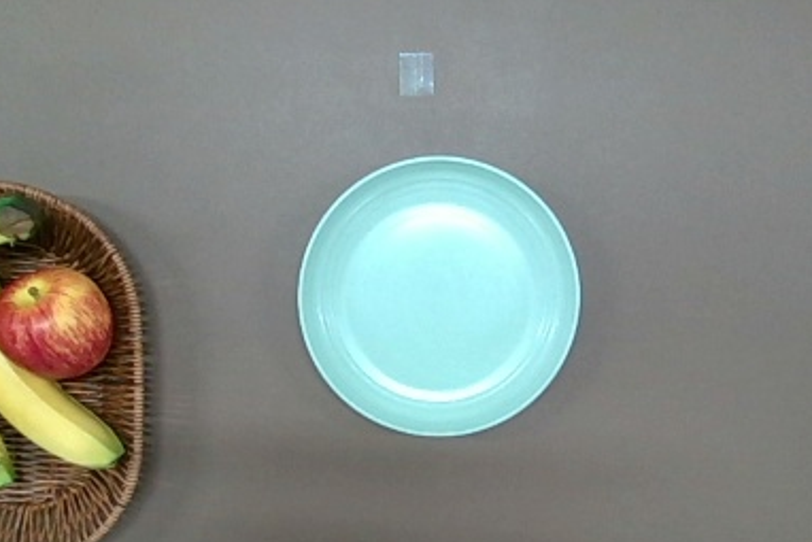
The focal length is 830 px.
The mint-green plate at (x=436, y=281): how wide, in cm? around 19.8 centimetres
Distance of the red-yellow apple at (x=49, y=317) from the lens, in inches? around 21.3 inches
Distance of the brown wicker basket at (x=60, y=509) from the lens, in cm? around 61.6 centimetres
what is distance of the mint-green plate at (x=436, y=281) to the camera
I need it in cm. around 59.8 centimetres
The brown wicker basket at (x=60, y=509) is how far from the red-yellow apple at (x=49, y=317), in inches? around 6.4 inches
